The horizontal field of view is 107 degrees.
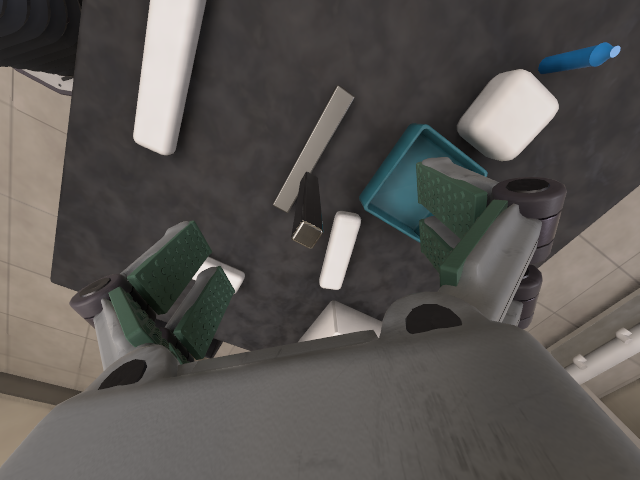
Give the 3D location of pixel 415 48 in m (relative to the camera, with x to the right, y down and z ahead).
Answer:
(0.127, -0.254, 0.316)

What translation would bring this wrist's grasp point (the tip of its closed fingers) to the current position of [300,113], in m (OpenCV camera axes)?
(-0.024, -0.182, 0.218)

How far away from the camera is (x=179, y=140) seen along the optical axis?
1.177 feet

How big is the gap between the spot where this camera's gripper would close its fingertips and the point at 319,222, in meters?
0.010

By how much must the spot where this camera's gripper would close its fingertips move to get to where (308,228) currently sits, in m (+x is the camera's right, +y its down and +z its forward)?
(-0.002, -0.004, -0.003)

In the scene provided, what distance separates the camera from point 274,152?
14.62 inches

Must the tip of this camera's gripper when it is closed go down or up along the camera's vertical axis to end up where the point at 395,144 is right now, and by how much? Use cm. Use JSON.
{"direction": "up", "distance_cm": 14.5}

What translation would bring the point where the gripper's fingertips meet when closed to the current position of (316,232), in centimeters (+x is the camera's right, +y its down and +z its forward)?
(0.2, -0.2, -0.2)

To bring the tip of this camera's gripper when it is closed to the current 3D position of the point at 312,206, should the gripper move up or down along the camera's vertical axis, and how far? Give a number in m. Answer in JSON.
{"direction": "up", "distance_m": 0.019}

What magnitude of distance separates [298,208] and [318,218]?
0.074 ft

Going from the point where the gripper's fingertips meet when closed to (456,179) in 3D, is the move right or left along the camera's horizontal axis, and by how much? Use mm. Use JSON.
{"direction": "right", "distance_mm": 52}

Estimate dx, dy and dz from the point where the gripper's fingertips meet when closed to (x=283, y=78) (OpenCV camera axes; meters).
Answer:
(-0.046, -0.219, 0.197)

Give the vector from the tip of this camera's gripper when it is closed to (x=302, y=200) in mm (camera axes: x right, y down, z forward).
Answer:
(-8, -24, 27)

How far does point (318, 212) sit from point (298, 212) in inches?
0.49

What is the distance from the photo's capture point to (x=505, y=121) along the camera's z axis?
306 mm

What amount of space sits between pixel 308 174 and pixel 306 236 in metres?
0.108

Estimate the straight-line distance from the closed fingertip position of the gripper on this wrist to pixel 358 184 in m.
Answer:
0.293

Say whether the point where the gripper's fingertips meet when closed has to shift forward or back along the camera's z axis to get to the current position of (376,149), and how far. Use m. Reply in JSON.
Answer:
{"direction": "forward", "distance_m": 0.245}

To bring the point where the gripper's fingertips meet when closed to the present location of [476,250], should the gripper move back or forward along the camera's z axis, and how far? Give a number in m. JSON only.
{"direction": "back", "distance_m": 0.078}

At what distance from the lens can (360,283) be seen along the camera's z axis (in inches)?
19.63
